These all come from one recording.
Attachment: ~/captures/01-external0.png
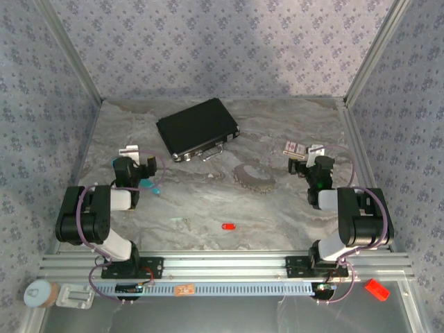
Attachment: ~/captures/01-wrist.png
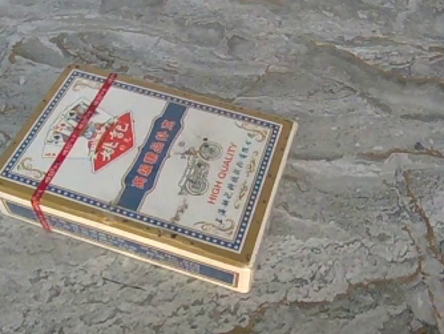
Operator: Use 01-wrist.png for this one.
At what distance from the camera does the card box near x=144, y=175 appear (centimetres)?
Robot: 16.7 cm
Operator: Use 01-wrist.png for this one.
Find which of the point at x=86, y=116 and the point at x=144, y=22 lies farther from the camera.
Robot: the point at x=144, y=22
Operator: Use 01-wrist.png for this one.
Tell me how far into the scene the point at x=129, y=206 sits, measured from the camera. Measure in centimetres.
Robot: 16.0 cm
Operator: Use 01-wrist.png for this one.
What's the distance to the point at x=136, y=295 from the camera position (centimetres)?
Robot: 16.3 cm
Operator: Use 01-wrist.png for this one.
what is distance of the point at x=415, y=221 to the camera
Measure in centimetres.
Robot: 18.2 cm
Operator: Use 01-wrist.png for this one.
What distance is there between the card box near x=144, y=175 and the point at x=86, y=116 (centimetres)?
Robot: 3.3 cm
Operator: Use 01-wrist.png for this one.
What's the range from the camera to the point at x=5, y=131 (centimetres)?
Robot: 19.9 cm
